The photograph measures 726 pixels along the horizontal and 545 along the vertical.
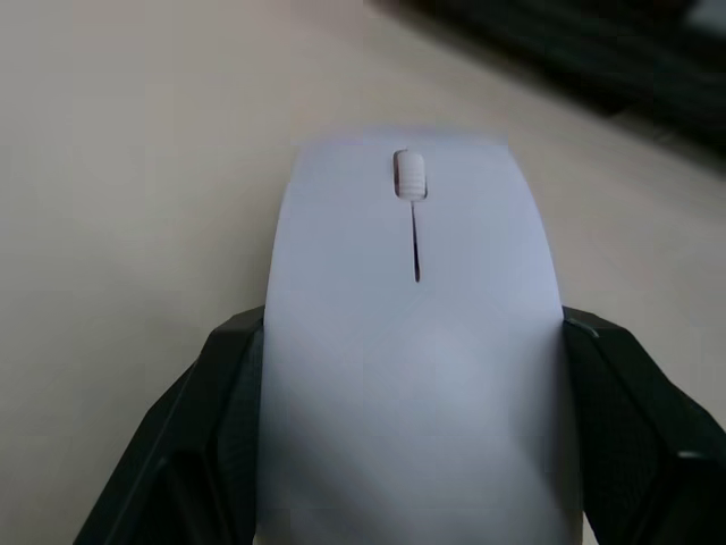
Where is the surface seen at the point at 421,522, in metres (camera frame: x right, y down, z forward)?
(0.009, 0.039, 0.067)

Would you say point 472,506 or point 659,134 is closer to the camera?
point 472,506

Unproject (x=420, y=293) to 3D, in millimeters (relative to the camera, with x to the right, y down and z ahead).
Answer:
(11, 5, 82)

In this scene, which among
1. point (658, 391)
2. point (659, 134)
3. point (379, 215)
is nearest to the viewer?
point (658, 391)

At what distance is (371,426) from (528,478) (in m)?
0.03

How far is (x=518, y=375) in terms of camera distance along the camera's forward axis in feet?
0.25

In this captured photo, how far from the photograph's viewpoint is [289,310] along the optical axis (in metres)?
0.08

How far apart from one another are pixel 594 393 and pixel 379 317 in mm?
37

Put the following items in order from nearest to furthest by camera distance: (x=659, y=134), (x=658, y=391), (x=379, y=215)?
(x=658, y=391) → (x=379, y=215) → (x=659, y=134)

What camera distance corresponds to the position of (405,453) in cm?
6.9

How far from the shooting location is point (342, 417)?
7.2 cm

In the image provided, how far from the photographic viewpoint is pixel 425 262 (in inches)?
3.35

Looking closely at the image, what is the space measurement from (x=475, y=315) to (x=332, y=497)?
0.04 metres

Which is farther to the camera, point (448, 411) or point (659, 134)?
point (659, 134)

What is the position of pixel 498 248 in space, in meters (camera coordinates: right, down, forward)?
(0.027, -0.004, 0.088)

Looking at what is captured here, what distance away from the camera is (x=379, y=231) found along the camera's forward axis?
0.09 m

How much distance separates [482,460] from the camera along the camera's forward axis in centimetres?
6.9

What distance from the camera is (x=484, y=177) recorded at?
0.10 meters

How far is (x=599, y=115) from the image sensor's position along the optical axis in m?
0.20

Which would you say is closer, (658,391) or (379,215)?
(658,391)

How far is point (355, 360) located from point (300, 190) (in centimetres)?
4.0
